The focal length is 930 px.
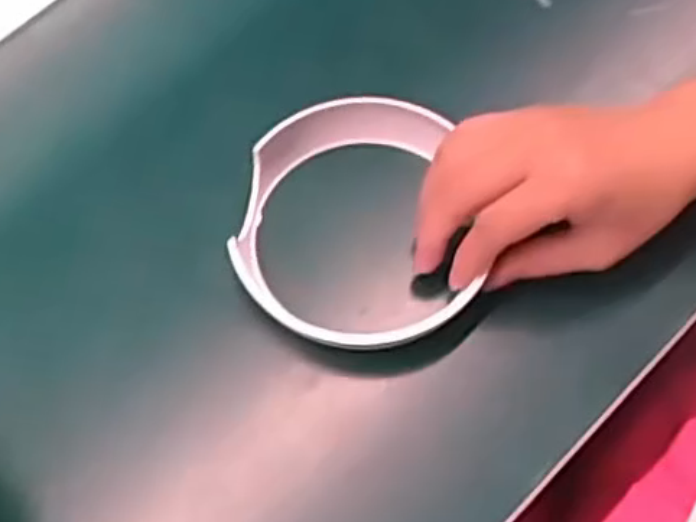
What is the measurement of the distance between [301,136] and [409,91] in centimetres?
16.7

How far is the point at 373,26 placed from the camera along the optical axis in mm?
537

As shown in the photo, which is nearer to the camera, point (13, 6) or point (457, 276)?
point (457, 276)

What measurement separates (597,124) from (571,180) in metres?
0.028

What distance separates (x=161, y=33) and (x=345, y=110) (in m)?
0.136

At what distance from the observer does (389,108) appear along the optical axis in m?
0.429

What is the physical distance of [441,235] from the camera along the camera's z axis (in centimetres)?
38.9

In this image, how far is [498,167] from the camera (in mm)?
375

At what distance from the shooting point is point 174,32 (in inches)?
19.91

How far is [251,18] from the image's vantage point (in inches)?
20.27

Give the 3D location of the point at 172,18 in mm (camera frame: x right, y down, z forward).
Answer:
(-96, -133, 504)

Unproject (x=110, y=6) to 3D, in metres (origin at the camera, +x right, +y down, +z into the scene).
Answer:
(-0.128, -0.137, 0.497)

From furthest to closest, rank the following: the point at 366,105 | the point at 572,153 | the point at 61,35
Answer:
the point at 61,35 → the point at 366,105 → the point at 572,153

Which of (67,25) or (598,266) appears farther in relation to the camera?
(67,25)

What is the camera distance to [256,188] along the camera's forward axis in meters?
0.428

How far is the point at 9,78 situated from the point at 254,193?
15.8 centimetres

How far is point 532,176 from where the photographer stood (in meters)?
0.370

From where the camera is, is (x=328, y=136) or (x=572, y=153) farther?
(x=328, y=136)

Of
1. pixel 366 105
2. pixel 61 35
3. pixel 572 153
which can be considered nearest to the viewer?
pixel 572 153

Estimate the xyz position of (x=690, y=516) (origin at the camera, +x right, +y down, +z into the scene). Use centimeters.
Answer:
(16.5, 12.3, 45.3)

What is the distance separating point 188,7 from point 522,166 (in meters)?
0.230

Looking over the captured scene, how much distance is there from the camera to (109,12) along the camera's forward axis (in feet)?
1.629
